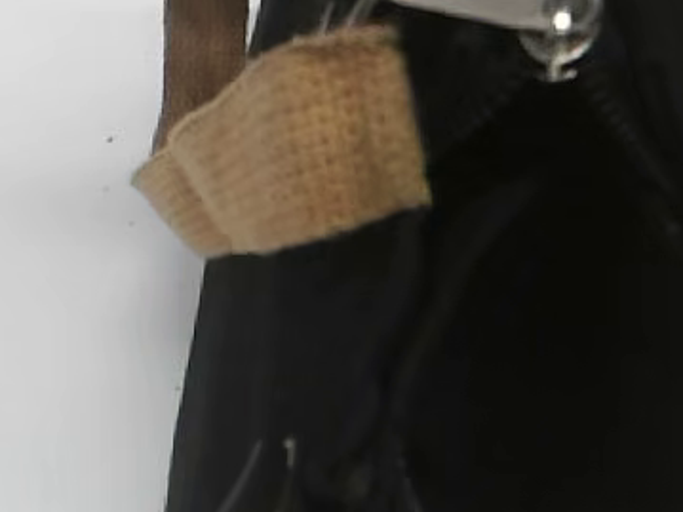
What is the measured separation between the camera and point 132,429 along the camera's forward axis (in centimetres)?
27.2

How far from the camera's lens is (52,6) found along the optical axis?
13.76 inches

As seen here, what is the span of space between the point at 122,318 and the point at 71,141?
0.07 metres

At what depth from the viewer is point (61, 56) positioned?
33.8cm

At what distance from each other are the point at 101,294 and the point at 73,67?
92 millimetres

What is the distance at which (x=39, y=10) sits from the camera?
350mm

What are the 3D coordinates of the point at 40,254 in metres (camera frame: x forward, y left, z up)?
(0.303, 0.098, 0.001)

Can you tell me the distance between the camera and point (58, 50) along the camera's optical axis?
0.34 meters

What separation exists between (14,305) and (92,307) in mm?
26

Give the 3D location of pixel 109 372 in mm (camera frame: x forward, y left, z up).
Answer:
(281, 70, -35)

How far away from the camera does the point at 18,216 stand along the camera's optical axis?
311 millimetres

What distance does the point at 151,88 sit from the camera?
325mm

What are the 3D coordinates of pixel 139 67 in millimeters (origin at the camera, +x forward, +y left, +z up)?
(330, 71, 66)

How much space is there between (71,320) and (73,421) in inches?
1.30

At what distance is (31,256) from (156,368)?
0.06 m

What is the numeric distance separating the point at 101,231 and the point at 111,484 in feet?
0.27

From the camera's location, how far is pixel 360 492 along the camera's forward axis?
0.10 m

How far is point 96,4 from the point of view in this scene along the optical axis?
0.35m
